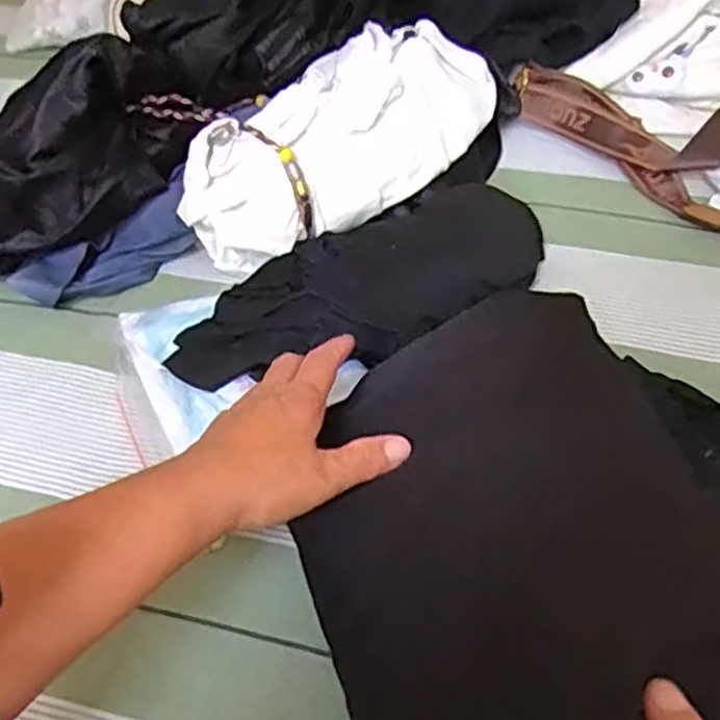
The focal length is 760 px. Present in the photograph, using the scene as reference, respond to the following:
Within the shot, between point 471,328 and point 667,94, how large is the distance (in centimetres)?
46.0

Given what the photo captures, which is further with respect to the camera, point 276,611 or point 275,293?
point 275,293

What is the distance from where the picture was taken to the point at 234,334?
0.560 m

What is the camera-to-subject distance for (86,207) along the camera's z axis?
61.2 cm

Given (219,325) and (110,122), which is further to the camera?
(110,122)

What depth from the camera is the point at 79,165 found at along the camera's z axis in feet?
2.024

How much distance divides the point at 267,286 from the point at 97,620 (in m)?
0.315

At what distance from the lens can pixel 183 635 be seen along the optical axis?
1.393 ft

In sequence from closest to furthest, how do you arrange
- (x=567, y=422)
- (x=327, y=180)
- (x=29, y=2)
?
(x=567, y=422)
(x=327, y=180)
(x=29, y=2)

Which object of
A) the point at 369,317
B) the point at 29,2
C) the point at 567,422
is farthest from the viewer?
the point at 29,2

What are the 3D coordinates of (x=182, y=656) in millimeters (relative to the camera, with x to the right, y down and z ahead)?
(-97, 162, 419)

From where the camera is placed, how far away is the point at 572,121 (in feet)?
2.425

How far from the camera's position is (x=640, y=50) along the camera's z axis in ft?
2.492

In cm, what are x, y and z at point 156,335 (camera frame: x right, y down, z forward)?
(-15.3, -1.8, 57.5)

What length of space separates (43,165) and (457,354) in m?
0.374

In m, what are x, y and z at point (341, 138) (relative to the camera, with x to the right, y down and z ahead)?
(-0.014, -0.172, 0.595)

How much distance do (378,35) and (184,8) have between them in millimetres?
162

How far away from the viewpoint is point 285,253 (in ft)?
1.912

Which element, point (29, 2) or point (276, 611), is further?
point (29, 2)

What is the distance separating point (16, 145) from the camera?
60.9cm

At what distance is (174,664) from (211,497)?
0.453ft

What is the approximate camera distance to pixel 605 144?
2.394 feet

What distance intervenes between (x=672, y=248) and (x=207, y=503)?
47.7cm
